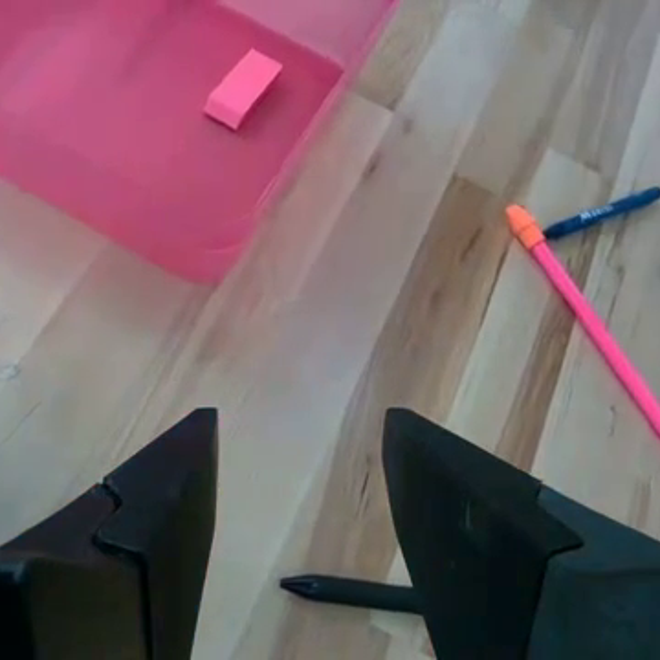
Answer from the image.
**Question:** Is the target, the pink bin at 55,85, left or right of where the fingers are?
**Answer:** I'd say left.

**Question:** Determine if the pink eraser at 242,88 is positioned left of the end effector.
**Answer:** yes

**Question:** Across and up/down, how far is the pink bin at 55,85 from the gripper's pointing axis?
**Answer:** The gripper should go 11.6 cm to the left and 7.3 cm up.

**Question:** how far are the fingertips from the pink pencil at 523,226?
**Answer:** Around 25.5 cm, I'd say.

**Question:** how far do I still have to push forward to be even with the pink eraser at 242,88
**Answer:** 24.6 cm.

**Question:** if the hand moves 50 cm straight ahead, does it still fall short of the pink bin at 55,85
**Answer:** no

